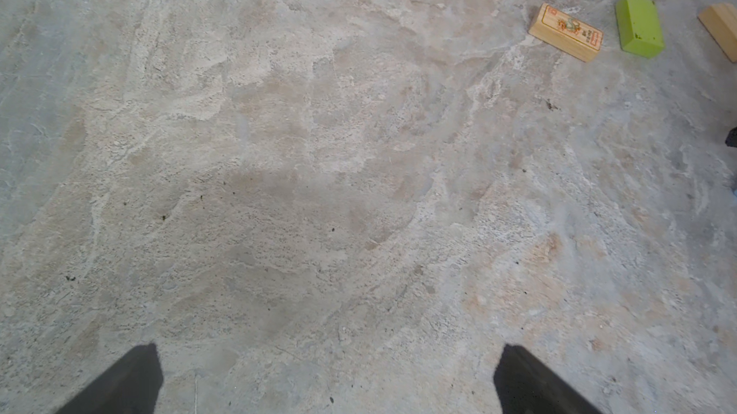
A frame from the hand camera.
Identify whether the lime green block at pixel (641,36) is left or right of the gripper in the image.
Right.
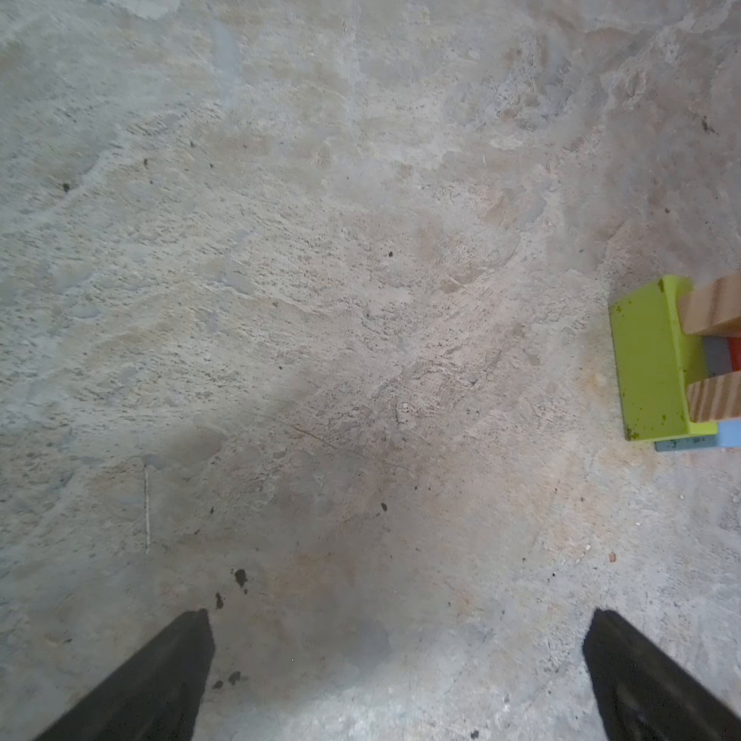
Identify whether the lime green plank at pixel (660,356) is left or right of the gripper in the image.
Right.
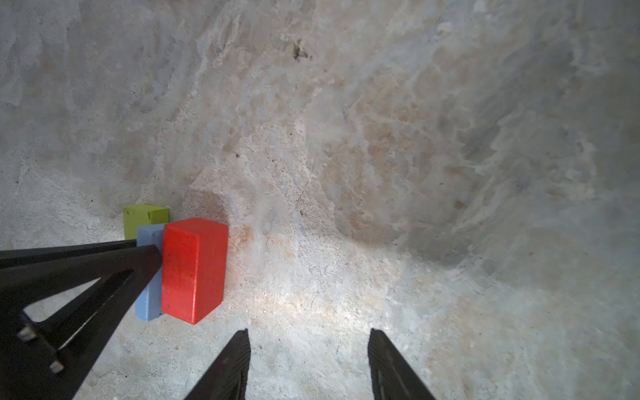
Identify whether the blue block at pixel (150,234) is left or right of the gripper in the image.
Left.
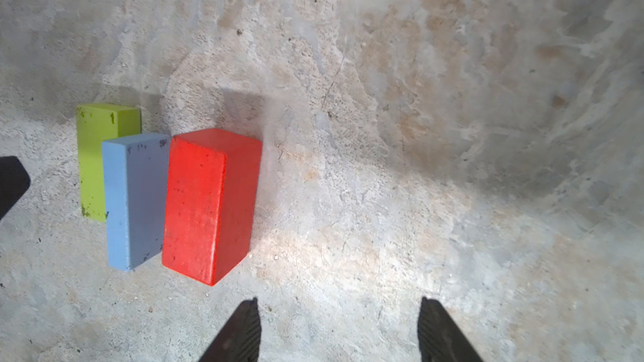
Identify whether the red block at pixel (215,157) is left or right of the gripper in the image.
Left.
